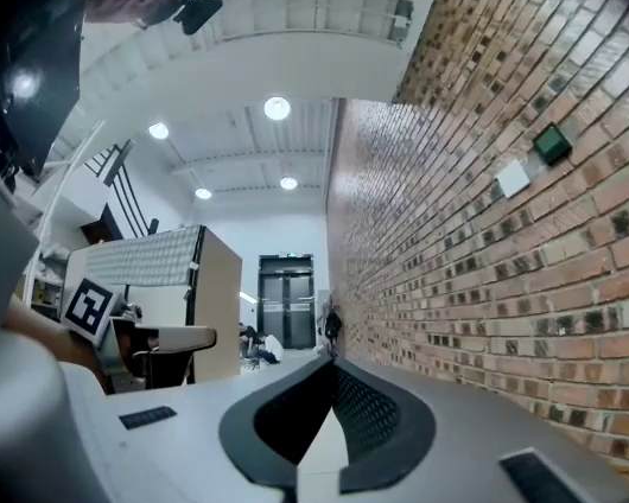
(1) How far away from the viewer does the spot at (213, 351) sit in feet? No need to be exact. Leave out the unit.
Solution: 4
(2) Which is further off, the spot at (211, 239) or the spot at (319, 248)?
Solution: spot at (319, 248)
(3) Which is farther away in this picture, the spot at (283, 355) or the spot at (437, 198)?
Solution: spot at (283, 355)
(4) Range to the spot at (312, 260) in feet? No need to be exact. Leave out the unit.
Solution: 18
(5) Can you tell how far the spot at (214, 250) is from the camera in feet? No need to be exact. Leave out the unit.
Solution: 5
(6) Estimate how far the spot at (312, 260) lies from the spot at (214, 250) in the physical scene. Give it in feet. No need to be exact. Leave out the unit.
Solution: 13
